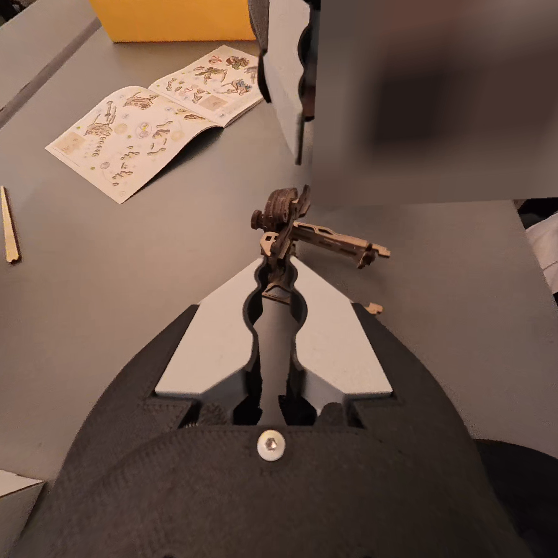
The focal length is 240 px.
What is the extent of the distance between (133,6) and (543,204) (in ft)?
2.39

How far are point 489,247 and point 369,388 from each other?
0.727 ft

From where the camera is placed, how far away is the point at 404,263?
0.665 ft

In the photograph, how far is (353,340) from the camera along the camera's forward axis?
79 mm

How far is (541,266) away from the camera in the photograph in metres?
0.22

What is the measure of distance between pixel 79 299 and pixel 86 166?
0.526 feet

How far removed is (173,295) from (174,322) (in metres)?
0.11

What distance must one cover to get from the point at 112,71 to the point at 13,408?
1.429 feet

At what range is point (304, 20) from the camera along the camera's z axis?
5.62 inches

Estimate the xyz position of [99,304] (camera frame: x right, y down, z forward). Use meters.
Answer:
(-0.142, 0.021, 0.188)

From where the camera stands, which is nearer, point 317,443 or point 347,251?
point 317,443

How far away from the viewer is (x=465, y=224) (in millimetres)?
220

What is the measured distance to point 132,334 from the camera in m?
0.18

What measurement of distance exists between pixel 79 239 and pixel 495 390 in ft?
1.15

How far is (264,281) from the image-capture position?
4.92 inches

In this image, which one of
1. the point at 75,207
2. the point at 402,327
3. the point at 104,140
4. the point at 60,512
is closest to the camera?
the point at 60,512

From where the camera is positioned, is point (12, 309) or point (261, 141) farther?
point (261, 141)

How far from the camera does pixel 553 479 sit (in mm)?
127

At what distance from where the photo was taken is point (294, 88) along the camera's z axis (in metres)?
0.14

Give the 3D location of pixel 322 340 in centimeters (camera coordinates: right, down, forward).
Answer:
(1.4, 2.1, 7.9)

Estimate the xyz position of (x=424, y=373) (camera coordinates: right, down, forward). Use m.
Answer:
(0.042, 0.027, 0.069)

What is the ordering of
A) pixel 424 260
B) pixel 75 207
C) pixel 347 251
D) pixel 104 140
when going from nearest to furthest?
pixel 347 251 < pixel 424 260 < pixel 75 207 < pixel 104 140

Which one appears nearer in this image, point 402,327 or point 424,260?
point 402,327
